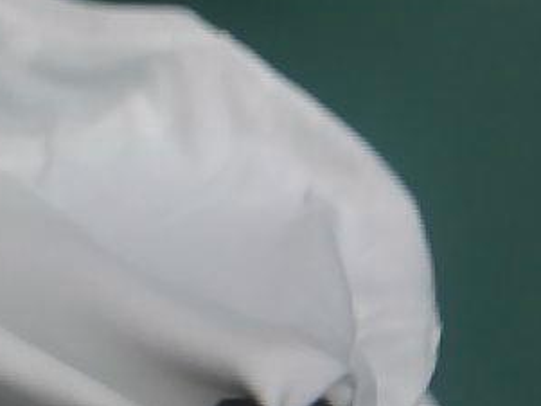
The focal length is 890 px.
depth of pixel 403,180
1) 41 centimetres
2) 159 centimetres
3) 312 centimetres
4) 81 centimetres
1
depth of pixel 482,97
1) 85 centimetres
2) 166 centimetres
3) 43 centimetres
3
depth of pixel 328,20
1) 21 centimetres
2) 100 centimetres
3) 46 centimetres
3
depth of pixel 254,49
1) 65 centimetres
2) 136 centimetres
3) 94 centimetres
4) 45 centimetres
4
depth of pixel 480,338
1) 37 centimetres
2) 17 centimetres
3) 8 centimetres
4) 4 centimetres
1
depth of pixel 450,27
1) 66 centimetres
2) 45 centimetres
2
What depth does the camera see pixel 513,372 at?
1) 6 centimetres
2) 11 centimetres
3) 36 centimetres
4) 20 centimetres
3
